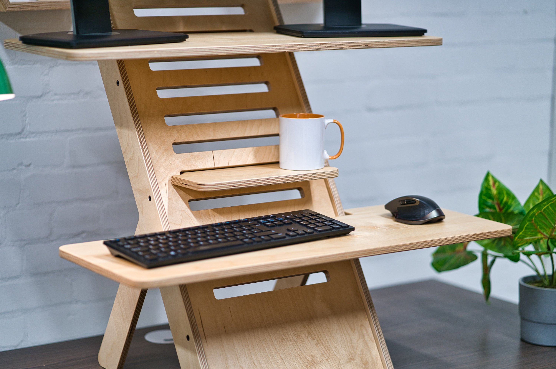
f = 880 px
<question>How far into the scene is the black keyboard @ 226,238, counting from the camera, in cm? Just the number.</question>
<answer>133.2</answer>
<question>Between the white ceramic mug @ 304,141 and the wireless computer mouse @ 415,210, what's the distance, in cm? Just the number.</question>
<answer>22.4</answer>
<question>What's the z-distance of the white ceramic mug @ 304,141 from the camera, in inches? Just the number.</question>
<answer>58.6</answer>
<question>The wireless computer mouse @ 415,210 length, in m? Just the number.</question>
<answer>0.103</answer>
